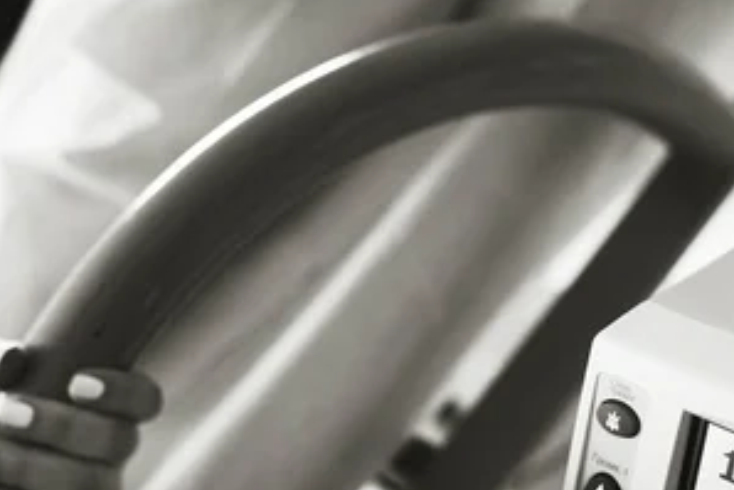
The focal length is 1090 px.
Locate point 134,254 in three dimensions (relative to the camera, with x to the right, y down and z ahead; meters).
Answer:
(-0.09, 0.00, 0.43)

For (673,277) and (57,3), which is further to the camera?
(673,277)

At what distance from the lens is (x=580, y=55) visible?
554 mm

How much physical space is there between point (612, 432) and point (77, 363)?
0.71 feet

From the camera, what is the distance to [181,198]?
44 centimetres

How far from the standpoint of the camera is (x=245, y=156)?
1.47ft

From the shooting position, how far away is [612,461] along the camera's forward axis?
45cm

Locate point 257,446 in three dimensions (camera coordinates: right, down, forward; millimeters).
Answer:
(-59, 109, 582)

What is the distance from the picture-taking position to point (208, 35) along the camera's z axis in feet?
1.94

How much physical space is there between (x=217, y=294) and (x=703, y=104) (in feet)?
0.95

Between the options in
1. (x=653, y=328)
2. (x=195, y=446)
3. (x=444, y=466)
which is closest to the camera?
(x=653, y=328)

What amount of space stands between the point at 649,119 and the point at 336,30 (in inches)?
6.8

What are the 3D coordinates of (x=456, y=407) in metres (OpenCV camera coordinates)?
(0.07, 0.13, 0.87)

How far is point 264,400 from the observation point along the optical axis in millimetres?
581

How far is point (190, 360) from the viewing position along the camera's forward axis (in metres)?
0.57

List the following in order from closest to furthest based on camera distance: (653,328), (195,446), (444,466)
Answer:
(653,328)
(195,446)
(444,466)

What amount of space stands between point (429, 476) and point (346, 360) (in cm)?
13

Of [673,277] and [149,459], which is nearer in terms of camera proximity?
[149,459]

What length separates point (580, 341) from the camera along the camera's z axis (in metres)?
0.69

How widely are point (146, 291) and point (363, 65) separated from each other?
0.46 ft

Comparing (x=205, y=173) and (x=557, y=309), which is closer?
(x=205, y=173)

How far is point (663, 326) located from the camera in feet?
1.44

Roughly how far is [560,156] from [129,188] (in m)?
0.25
